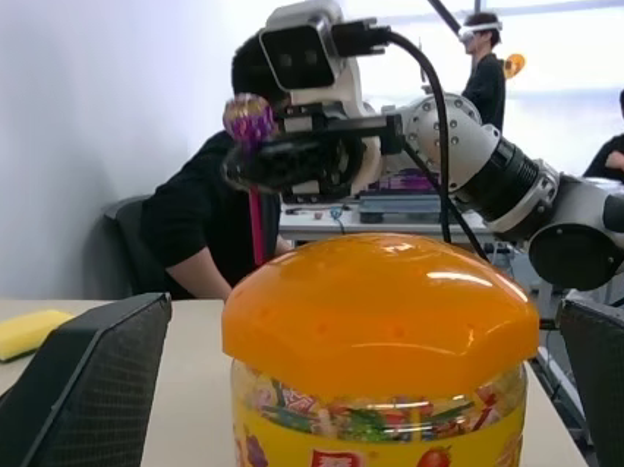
**Question:** From this vantage point, how far off is the jar at <377, 466>?
**Answer:** 0.209 m

**Question:** Quick one: depth of the spot at pixel <254, 104>?
**Answer:** 0.319 m

**Question:** From the camera, how far is the purple lollipop at <249, 116>?
**Answer:** 0.316 m

**Question:** Tell me the distance from the camera to the spot at pixel <289, 420>.
**Answer:** 0.219 m

**Question:** How far does the camera sit from the spot at pixel <298, 73>?
**Answer:** 0.335 m

**Question:** Which one is farther, camera-wise: the spot at pixel <454, 439> or the spot at pixel <274, 73>?
**Answer:** the spot at pixel <274, 73>

